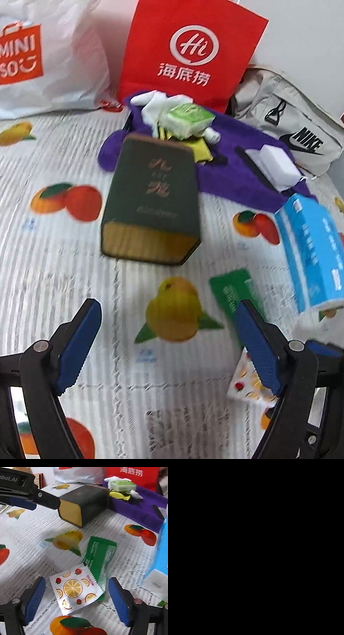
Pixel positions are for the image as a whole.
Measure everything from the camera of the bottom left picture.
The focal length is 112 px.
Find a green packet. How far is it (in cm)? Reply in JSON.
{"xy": [99, 556], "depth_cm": 18.7}
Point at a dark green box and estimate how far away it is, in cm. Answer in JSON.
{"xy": [84, 506], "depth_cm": 21.4}
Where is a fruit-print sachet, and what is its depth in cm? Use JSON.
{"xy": [76, 588], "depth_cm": 14.9}
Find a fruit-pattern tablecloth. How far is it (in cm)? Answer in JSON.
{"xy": [38, 538], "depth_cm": 24.1}
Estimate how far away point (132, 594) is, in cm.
14.4
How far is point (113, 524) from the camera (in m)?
0.255
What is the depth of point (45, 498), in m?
0.126
